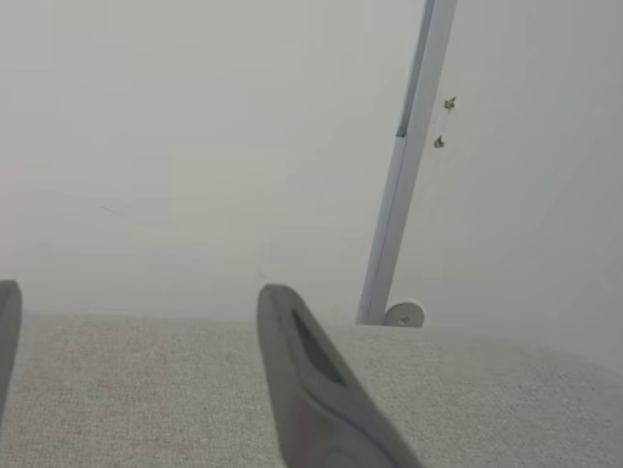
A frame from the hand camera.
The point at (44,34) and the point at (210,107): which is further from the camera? The point at (210,107) is the farther one.
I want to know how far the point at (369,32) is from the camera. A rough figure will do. It's about 52 centimetres away.
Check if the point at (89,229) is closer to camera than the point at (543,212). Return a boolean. true
